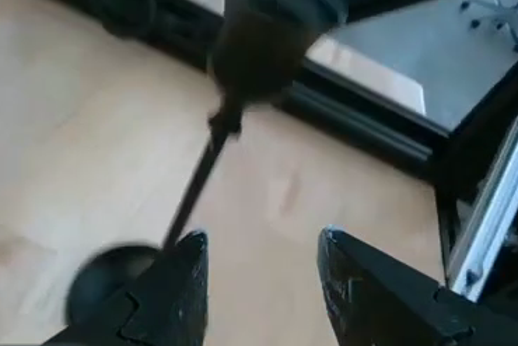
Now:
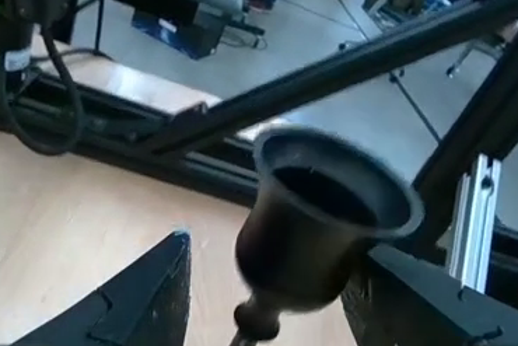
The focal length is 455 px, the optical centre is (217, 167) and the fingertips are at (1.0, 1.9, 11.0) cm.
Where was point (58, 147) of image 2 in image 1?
[130, 31]
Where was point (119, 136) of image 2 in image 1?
[188, 34]
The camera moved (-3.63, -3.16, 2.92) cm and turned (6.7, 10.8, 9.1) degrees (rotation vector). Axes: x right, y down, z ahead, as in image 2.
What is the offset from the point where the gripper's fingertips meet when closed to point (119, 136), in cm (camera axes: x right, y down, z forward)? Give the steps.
In image 1: (188, 34)
Lens distortion: small
Corrected for the turn = (188, 34) rotated by (-6.7, -10.8, -9.1) degrees = (85, 100)
Disparity in y = 100 - 136 = -36 px
Pixels from centre = 100 - 167 = -67 px
Depth = (focal length · move down - pixels from centre · move ahead) / disparity = (455 · (-3.16) - (-67) · 2.92) / (-36) = (-1437.8 - (-195.64)) / (-36) = -1242.16 / (-36) = 34.5 cm
Right of the camera = (x - centre x) · depth / focal length = (119 - 217) · 34.5 / 455 = -7.4 cm
Down from the camera = (y - centre y) · depth / focal length = (136 - 167) · 34.5 / 455 = -2.4 cm
Offset = (right, down, depth) - fingertips = (-7.4, -2.4, 34.5) - (1.0, 1.9, 11.0) = (-8.4, -4.3, 23.5) cm
Would the fingertips close on that exact spot? no
